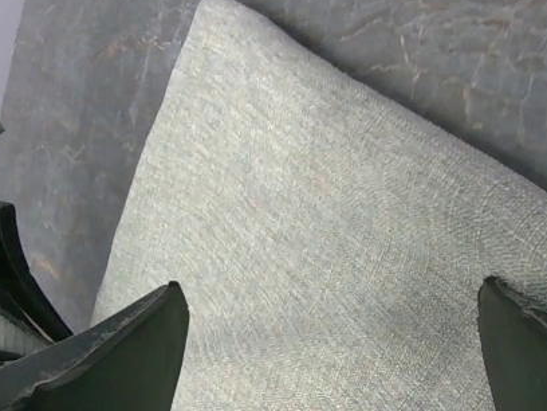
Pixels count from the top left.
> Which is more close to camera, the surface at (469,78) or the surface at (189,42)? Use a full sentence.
Looking at the surface at (469,78) and the surface at (189,42), what sits nearer the lens is the surface at (469,78).
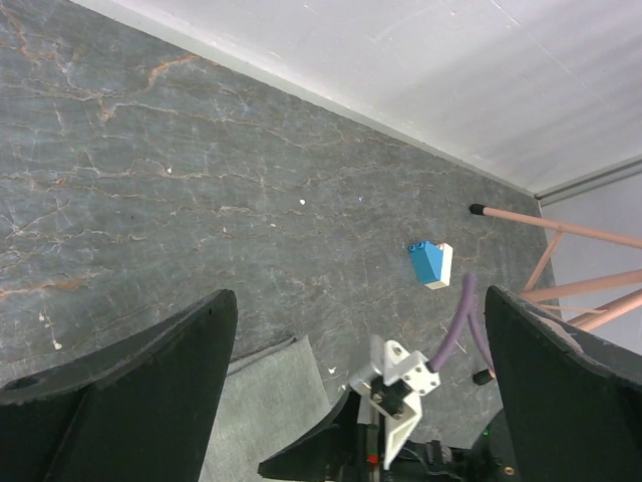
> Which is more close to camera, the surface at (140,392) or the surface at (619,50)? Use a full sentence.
Looking at the surface at (140,392) and the surface at (619,50), what sits nearer the lens is the surface at (140,392).
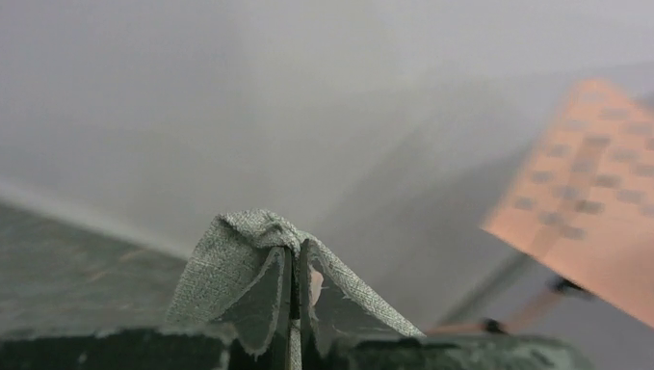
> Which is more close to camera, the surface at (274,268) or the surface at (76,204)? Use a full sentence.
Looking at the surface at (274,268) and the surface at (76,204), what sits nearer the lens is the surface at (274,268).
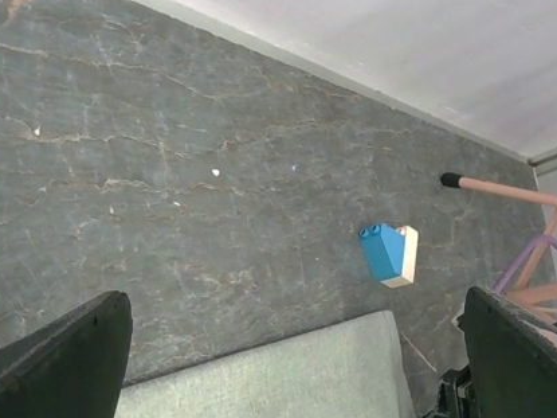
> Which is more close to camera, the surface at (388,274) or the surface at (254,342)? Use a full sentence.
Looking at the surface at (388,274) and the surface at (254,342), what sits nearer the lens is the surface at (254,342).
